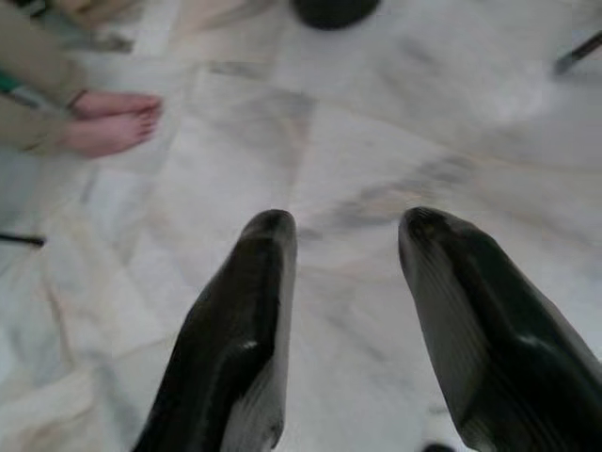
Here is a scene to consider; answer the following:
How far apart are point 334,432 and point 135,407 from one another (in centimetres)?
40.7

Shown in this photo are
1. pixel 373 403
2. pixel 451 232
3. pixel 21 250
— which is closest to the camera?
pixel 451 232

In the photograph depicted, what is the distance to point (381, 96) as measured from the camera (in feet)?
2.64

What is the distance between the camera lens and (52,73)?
815 millimetres

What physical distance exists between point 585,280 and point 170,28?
1.05 metres

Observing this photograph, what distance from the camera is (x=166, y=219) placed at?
2.717 feet

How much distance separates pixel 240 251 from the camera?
0.230 feet

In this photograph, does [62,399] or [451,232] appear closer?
[451,232]

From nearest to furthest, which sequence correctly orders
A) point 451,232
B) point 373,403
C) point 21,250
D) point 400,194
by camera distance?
1. point 451,232
2. point 373,403
3. point 400,194
4. point 21,250

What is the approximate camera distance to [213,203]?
811 millimetres

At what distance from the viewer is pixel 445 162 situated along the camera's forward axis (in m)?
0.74

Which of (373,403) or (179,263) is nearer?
(373,403)

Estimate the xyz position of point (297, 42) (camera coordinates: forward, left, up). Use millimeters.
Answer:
(870, 3, 404)

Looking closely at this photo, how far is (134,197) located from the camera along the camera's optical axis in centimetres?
86.3

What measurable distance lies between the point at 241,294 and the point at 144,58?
108.6 cm

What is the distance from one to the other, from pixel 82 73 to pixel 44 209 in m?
0.34

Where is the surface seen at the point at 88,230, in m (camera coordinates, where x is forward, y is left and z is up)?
(0.870, 0.479, -0.023)

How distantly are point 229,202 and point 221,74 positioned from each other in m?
0.32

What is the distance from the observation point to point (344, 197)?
751 millimetres

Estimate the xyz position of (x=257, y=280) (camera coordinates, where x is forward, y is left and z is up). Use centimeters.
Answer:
(6.3, 0.7, -1.0)

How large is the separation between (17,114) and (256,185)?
50.3cm

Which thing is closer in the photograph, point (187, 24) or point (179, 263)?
point (179, 263)

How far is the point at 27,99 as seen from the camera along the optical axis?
0.90m
